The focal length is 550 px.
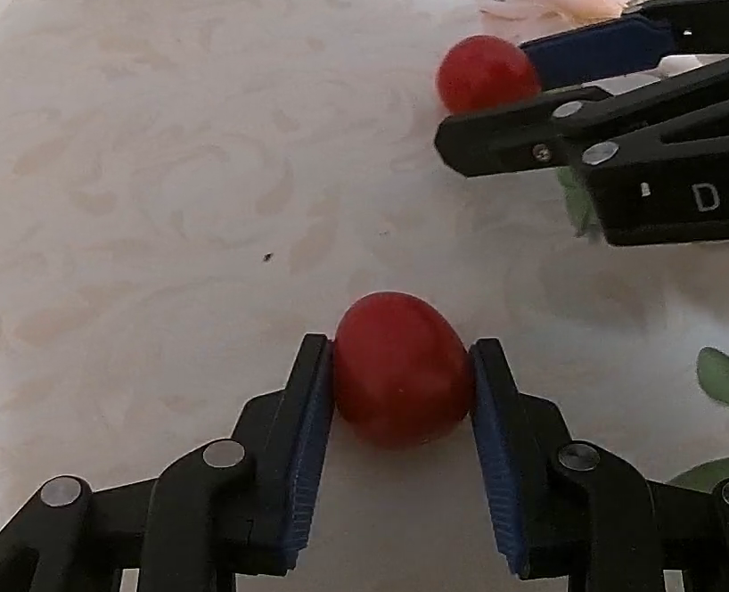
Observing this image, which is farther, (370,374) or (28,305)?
(28,305)

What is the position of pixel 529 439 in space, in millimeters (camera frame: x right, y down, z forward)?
(27, 24, 86)

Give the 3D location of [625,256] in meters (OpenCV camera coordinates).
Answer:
(0.077, -0.010, 0.150)

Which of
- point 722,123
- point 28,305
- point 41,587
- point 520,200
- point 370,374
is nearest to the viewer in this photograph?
point 41,587

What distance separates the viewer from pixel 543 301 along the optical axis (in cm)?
14.3

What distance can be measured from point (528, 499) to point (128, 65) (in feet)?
0.611

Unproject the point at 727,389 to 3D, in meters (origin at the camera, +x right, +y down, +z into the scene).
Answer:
(0.103, 0.031, 0.132)

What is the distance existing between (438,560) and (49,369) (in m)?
0.107

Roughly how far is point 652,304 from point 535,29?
122 mm

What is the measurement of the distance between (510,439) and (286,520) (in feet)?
0.125

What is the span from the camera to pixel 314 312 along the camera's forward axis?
139mm

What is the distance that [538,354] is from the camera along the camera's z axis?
137mm

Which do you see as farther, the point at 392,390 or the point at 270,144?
the point at 270,144

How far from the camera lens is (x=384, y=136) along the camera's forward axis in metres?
0.165

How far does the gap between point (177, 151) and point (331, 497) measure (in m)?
0.110

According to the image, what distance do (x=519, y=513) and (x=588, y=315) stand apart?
8.4 centimetres

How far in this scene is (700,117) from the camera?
84 millimetres

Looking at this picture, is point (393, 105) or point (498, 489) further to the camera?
point (393, 105)

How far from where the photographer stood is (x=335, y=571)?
113 mm

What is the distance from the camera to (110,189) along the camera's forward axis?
5.98 inches

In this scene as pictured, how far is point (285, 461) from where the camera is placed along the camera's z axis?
8.3 cm

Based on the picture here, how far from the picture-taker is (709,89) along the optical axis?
0.089 metres

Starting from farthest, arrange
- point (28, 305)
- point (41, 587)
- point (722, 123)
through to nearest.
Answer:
1. point (28, 305)
2. point (722, 123)
3. point (41, 587)
